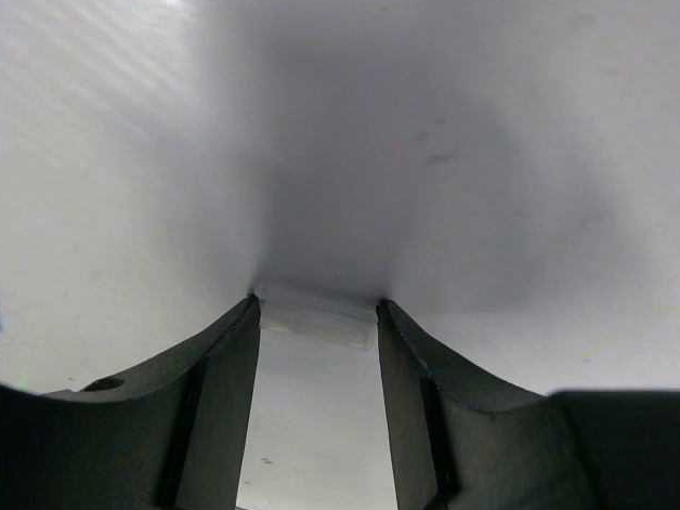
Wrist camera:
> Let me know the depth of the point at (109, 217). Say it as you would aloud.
twelve centimetres
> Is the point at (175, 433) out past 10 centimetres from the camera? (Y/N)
N
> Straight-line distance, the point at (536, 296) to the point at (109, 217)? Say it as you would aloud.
fourteen centimetres
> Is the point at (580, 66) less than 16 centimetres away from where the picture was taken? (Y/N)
Y
